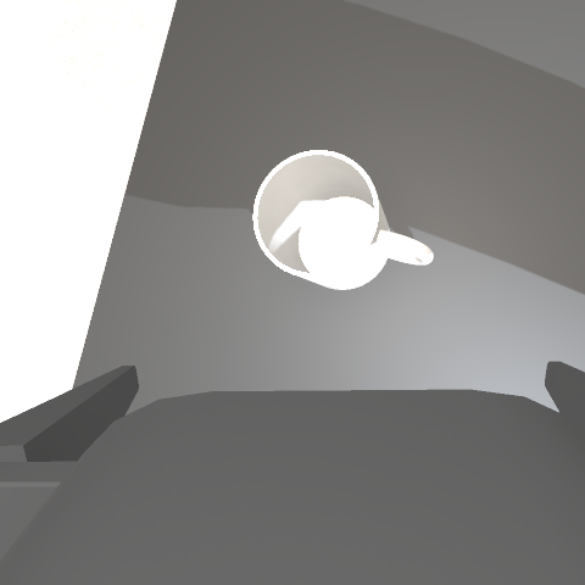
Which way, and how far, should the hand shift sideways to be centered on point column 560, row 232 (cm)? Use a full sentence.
The sideways correction needed to align the end effector with point column 560, row 232 is 17.3 cm to the right.
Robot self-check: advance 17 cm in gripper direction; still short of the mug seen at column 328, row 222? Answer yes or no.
Yes.
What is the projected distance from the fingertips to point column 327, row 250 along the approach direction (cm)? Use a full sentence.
Depth-wise, along the approach, point column 327, row 250 lies in front of the fingers by 28.2 cm.
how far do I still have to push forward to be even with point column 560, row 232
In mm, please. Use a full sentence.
The approach-axis offset between the TCP and point column 560, row 232 is 259 mm.
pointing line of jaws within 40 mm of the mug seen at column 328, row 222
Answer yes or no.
Yes.
